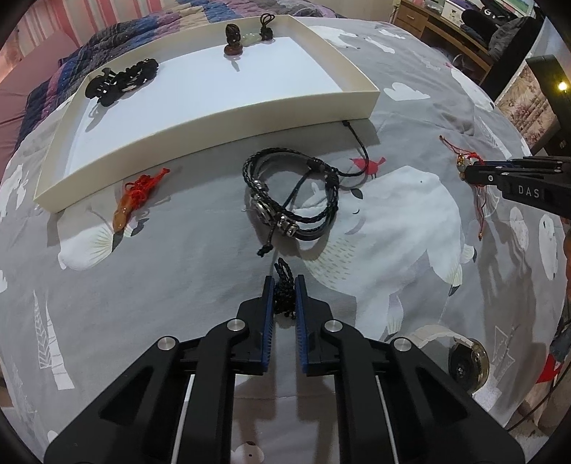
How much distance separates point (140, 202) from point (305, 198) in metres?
0.119

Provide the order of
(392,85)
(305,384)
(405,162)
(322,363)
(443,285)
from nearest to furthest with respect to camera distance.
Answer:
(322,363), (305,384), (443,285), (405,162), (392,85)

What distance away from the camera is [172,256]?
0.428 feet

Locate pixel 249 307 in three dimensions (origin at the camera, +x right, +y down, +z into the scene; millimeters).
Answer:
(-15, 32, 90)

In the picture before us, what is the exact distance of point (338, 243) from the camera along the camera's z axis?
0.139m

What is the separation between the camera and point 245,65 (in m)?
0.203

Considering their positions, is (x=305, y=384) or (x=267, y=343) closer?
(x=267, y=343)

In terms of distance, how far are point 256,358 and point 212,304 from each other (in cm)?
6.9

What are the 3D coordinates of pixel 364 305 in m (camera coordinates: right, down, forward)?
(0.048, 0.045, 0.126)

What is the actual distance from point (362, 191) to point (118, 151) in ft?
0.584

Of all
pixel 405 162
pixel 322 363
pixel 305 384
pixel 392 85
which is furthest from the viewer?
pixel 392 85

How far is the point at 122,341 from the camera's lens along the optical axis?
108 millimetres

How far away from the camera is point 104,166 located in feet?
0.402

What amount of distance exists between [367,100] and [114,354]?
27.6 centimetres

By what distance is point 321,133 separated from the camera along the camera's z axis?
0.555 ft

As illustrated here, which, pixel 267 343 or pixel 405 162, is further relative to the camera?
pixel 405 162

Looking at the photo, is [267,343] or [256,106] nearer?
[267,343]

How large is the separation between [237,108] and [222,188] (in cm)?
5.6

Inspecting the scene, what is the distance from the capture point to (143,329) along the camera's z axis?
113 mm

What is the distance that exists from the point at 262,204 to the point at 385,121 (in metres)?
0.152

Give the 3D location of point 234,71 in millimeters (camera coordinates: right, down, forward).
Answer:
(-56, -179, 199)

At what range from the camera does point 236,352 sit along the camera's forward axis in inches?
2.59

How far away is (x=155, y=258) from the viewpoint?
0.423ft
